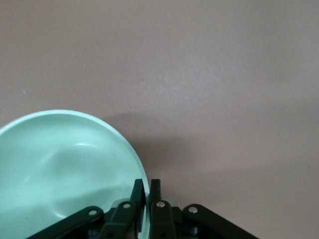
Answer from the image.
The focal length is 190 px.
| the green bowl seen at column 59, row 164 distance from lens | 6.7 inches |
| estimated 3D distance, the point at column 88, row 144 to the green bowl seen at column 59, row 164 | 1.3 inches |
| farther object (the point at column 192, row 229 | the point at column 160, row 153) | the point at column 160, row 153 |
